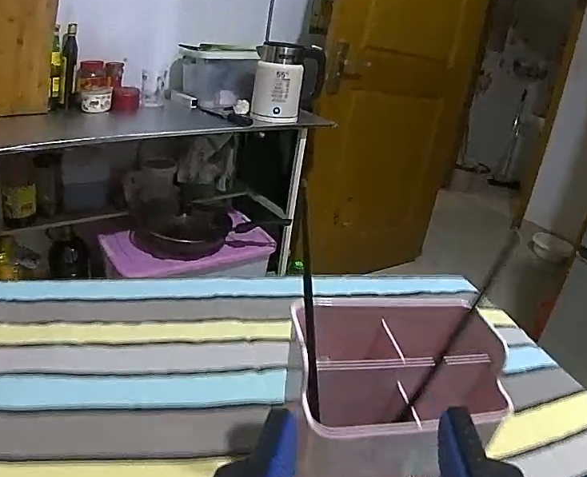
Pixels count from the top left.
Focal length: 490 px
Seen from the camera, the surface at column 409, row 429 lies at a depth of 27.8 cm.
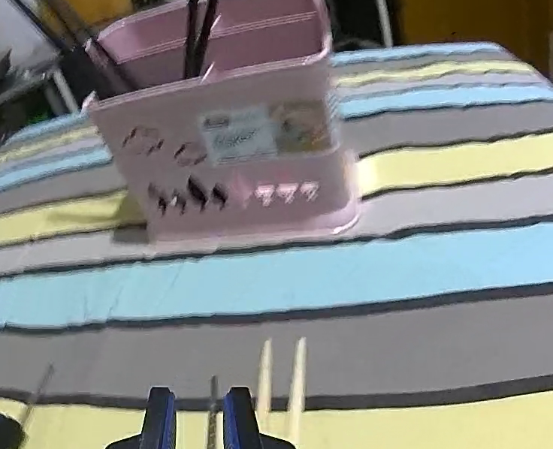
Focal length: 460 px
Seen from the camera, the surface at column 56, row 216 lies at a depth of 37.2 cm.
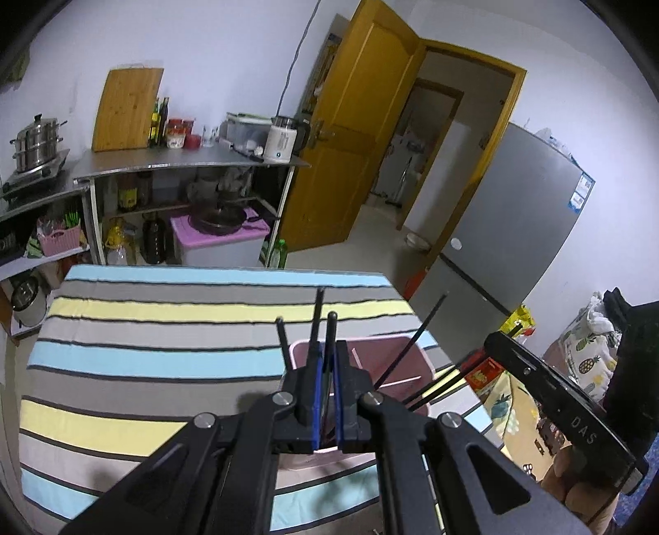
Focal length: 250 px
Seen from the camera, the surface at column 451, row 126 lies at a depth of 223.4 cm.
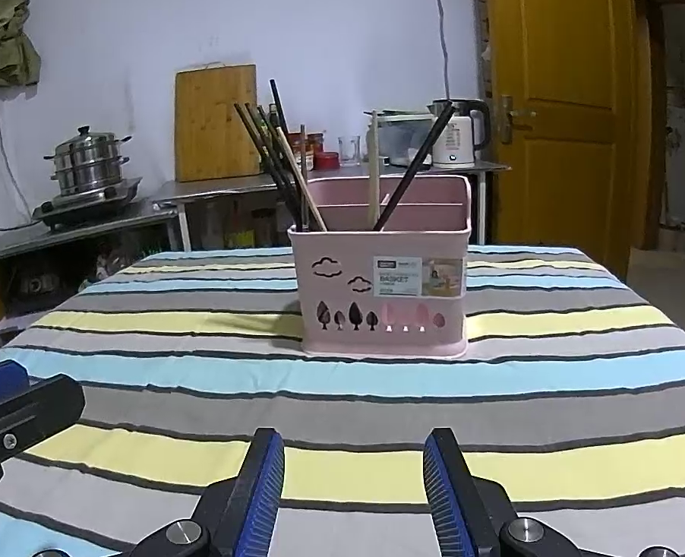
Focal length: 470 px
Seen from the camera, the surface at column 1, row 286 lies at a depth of 128.6 cm.
